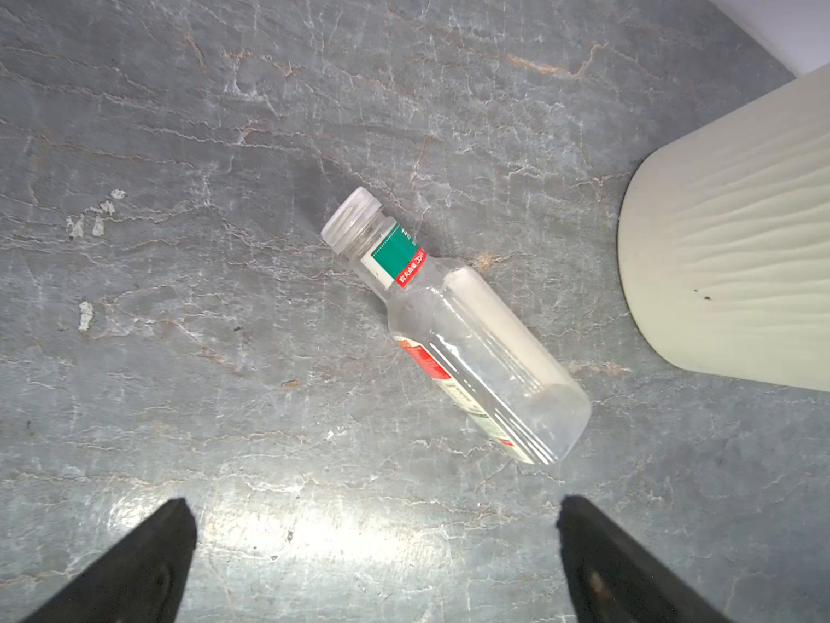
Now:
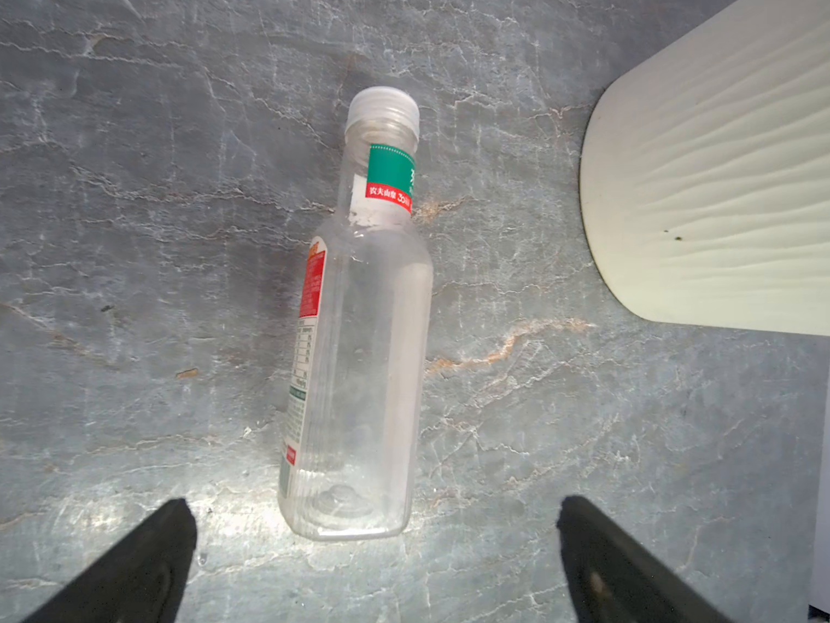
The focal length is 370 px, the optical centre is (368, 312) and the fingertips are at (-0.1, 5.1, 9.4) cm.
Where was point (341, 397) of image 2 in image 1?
[403, 414]
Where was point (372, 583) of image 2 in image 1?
[421, 580]
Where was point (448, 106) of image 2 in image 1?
[503, 177]
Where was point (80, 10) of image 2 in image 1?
[238, 112]
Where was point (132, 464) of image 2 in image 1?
[245, 451]
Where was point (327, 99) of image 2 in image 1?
[406, 173]
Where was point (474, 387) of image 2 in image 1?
[516, 416]
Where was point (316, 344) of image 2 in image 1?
[386, 368]
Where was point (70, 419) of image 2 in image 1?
[206, 411]
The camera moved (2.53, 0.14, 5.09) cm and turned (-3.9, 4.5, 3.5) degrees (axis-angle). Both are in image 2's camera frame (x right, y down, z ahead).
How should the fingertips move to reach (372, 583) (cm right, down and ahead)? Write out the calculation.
Match in image 1: (421, 580)
Lens distortion: small
With the camera's turn undone = (421, 580) rotated by (3.9, -4.5, -3.5) degrees = (405, 538)
Shift in y = 538 − 583 = -45 px
Pixels from centre = 538 − 312 = 226 px
Depth = (focal length × move down − pixels from centre × move ahead) ÷ shift = (370 × 0.14 − 226 × 5.09) ÷ (-45) = (51.8 − 1150.34) ÷ (-45) = -1098.54 ÷ (-45) = 24.4 cm
Right of the camera ≈ 0.2 cm
Down from the camera ≈ 16.7 cm
Offset = (right, down, depth) − fingertips = (0.2, 16.7, 24.4) − (-0.1, 5.1, 9.4) = (0.3, 11.6, 15.0) cm
Between the fingers? no
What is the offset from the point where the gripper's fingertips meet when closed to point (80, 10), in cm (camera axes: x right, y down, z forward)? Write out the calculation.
Match in image 1: (238, 112)
Lens distortion: small
With the camera's turn undone = (238, 112) rotated by (3.9, -4.5, -3.5) degrees = (184, 81)
Shift in x = 184 − 80 = 104 px
Pixels from centre = 184 − 368 = -184 px
Depth = (focal length × move right − pixels from centre × move ahead) ÷ shift = (370 × 2.53 − (-184) × 5.09) ÷ 104 = (936.1 − (-936.56)) ÷ 104 = 1872.66 ÷ 104 = 18.0 cm
Right of the camera ≈ -14.1 cm
Down from the camera ≈ -13.8 cm
Offset = (right, down, depth) − fingertips = (-14.1, -13.8, 18.0) − (-0.1, 5.1, 9.4) = (-14.0, -18.9, 8.6) cm
Between the fingers? no
